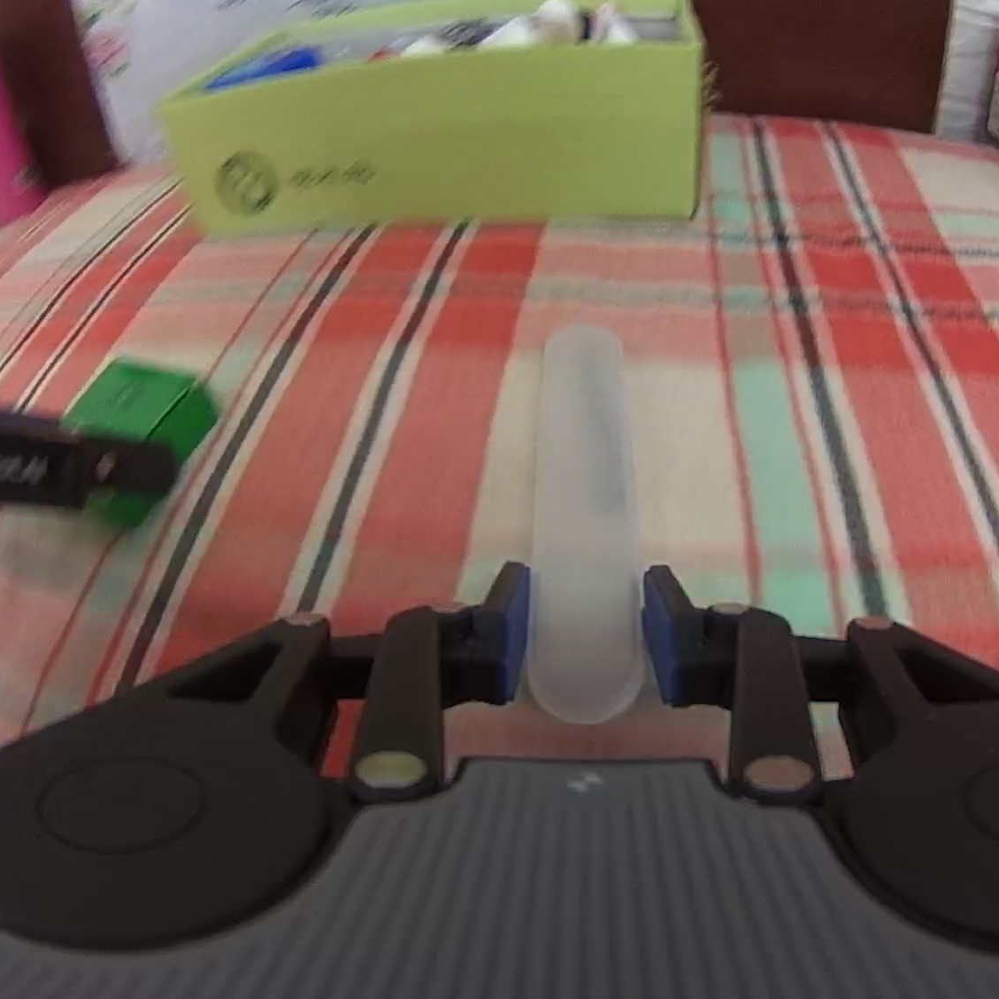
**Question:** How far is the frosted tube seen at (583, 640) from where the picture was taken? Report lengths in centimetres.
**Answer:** 13.4 centimetres

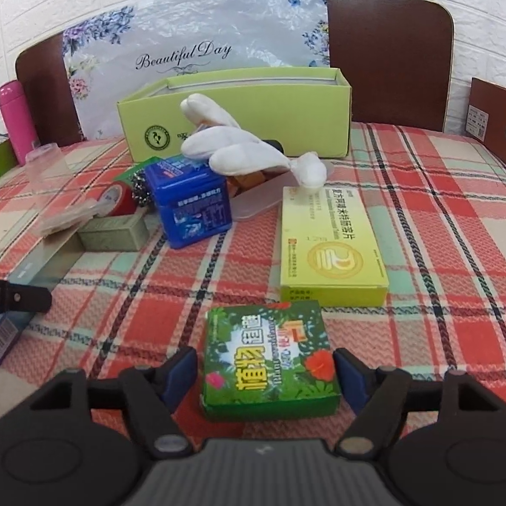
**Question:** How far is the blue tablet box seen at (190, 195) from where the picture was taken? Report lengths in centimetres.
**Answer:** 21.7 centimetres

